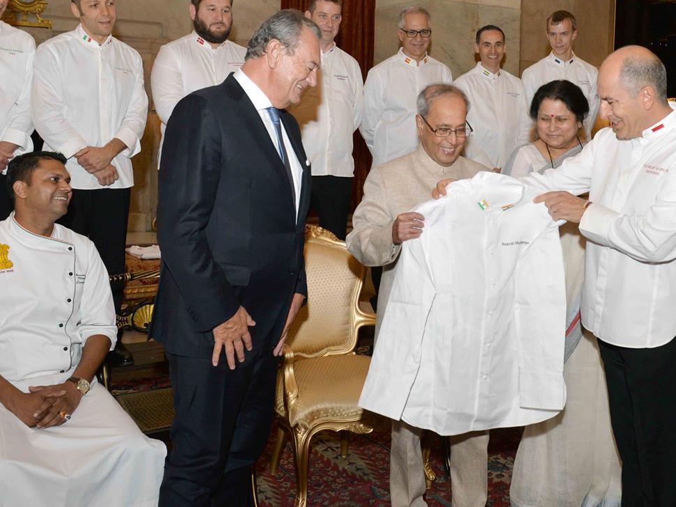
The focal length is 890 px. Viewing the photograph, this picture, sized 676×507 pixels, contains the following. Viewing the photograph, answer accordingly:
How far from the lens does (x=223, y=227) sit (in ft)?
8.28

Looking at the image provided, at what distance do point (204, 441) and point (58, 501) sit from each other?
546 millimetres

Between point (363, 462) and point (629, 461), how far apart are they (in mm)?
1457

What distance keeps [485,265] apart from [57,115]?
2.34 metres

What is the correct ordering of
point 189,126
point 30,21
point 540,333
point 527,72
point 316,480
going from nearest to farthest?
point 189,126, point 540,333, point 316,480, point 527,72, point 30,21

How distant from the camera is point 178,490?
2.61m

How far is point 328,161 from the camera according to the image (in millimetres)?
5213

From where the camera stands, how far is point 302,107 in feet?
17.5

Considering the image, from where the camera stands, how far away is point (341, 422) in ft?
11.7

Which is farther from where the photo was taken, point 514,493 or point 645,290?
point 514,493

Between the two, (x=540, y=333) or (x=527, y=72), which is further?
(x=527, y=72)

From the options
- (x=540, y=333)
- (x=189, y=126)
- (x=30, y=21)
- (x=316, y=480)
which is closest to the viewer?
(x=189, y=126)

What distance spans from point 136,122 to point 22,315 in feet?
5.27

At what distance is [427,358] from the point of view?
289cm

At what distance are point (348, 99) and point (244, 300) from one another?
3.01m

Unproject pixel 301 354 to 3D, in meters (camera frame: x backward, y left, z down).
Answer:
(-3.95, 0.16, 0.45)

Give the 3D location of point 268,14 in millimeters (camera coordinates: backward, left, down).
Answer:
(-7848, 614, -2110)

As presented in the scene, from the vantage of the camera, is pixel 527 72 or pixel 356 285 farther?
pixel 527 72

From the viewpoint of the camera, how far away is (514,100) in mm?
5723

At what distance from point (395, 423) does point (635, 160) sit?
3.90ft

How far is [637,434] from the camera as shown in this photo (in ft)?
9.29

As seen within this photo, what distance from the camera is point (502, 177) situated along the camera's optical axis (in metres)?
2.89

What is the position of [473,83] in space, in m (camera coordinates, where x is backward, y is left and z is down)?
(-5.63, -0.86, -1.07)
